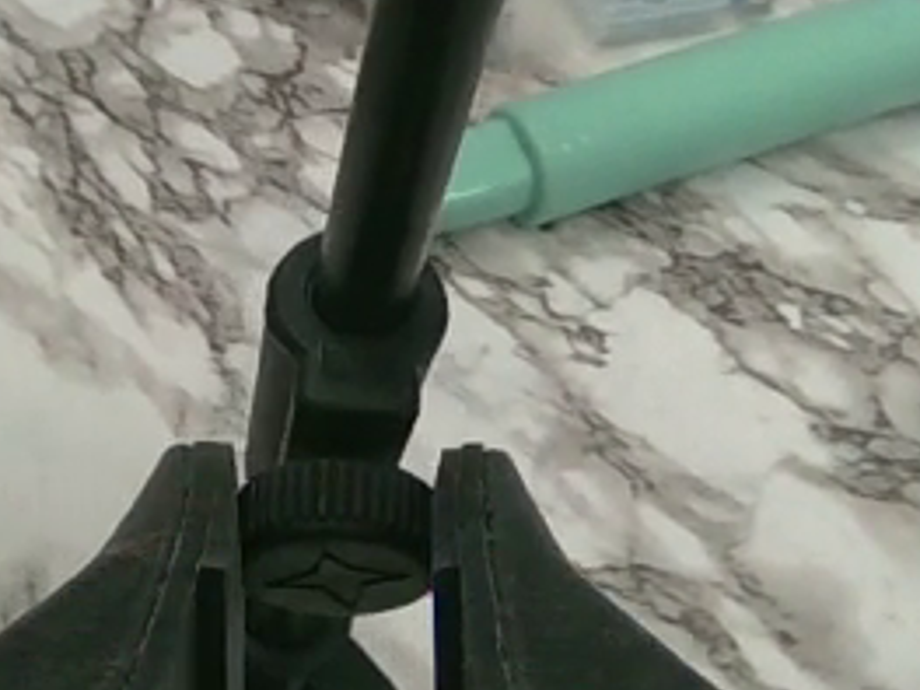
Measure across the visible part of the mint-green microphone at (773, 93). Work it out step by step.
Real span ~ 3.2 cm
Endpoints: (752, 28), (789, 141)
Span in the image = sqrt((789 - 752)**2 + (141 - 28)**2) = 119 px
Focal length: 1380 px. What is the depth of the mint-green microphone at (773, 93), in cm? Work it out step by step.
Distance from the camera = focal length * real span / span in the image = 1380 * 3.2 / 119 = 37.1 cm
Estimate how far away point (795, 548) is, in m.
0.319
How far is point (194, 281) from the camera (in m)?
0.330
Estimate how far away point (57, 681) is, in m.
0.085
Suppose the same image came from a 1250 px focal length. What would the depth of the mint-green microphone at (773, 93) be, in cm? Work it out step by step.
Distance from the camera = focal length * real span / span in the image = 1250 * 3.2 / 119 = 33.6 cm
